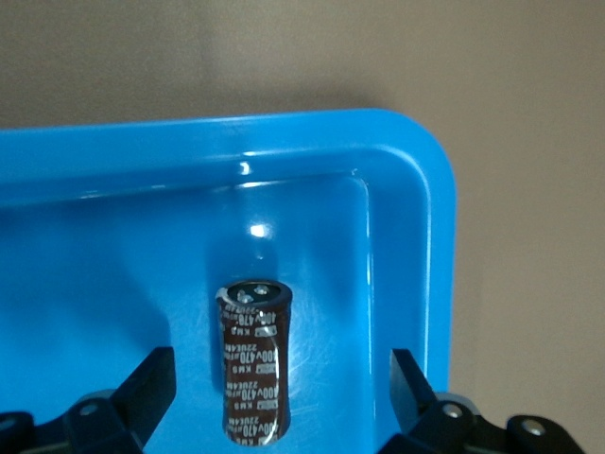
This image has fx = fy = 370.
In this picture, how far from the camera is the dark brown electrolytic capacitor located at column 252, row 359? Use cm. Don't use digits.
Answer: fourteen centimetres
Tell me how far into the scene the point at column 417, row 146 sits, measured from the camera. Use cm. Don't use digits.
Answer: thirteen centimetres
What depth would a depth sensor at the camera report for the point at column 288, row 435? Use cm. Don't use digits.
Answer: eighteen centimetres
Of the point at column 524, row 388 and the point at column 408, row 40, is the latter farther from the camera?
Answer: nope
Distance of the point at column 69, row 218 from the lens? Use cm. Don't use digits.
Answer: thirteen centimetres
